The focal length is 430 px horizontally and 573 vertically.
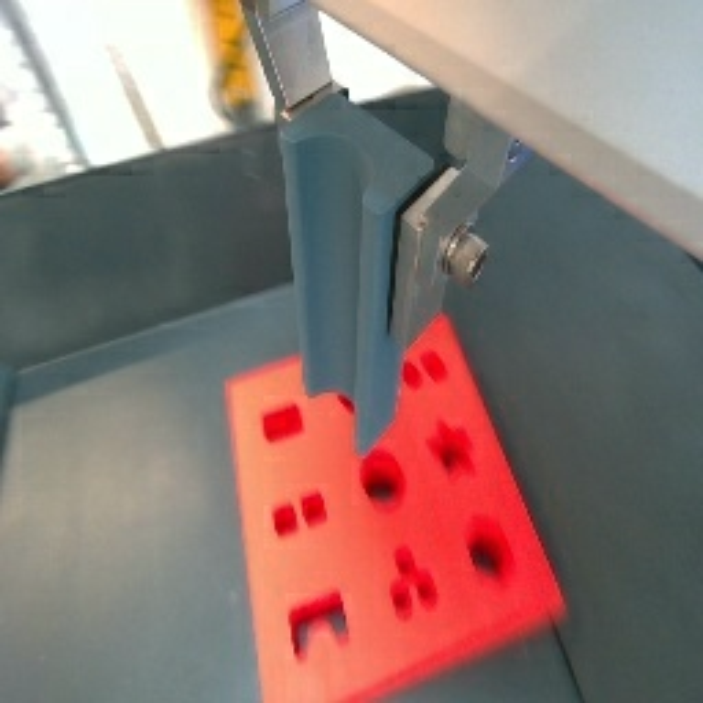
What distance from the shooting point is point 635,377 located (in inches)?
13.26

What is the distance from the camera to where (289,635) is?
0.318 m

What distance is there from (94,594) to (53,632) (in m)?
0.037

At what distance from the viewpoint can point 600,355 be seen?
0.359 m

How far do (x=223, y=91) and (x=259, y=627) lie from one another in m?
0.417

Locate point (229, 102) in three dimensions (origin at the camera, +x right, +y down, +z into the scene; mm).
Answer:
(-131, -215, 491)

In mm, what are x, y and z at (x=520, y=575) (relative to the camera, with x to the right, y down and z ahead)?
(137, 131, 330)

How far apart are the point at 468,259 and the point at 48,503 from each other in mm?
473

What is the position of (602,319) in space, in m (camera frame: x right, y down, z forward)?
(0.221, -0.020, 0.362)

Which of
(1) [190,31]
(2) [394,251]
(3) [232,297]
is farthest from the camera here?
(3) [232,297]

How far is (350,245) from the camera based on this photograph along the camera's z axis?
13.8 cm

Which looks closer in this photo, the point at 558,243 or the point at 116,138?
the point at 558,243

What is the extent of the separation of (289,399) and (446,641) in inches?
8.03

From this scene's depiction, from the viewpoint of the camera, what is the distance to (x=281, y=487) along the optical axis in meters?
0.371

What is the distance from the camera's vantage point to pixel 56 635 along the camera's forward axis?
37.1 centimetres

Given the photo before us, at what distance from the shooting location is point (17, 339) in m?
0.479

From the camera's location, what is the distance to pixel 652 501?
315 millimetres

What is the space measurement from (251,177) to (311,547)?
301 mm

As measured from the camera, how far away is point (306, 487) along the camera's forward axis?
370mm

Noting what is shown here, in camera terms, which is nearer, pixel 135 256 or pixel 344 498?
pixel 344 498

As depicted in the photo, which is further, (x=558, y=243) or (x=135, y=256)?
(x=135, y=256)

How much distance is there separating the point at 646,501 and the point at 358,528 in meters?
0.219

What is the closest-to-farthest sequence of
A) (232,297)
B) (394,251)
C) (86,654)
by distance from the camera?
1. (394,251)
2. (86,654)
3. (232,297)
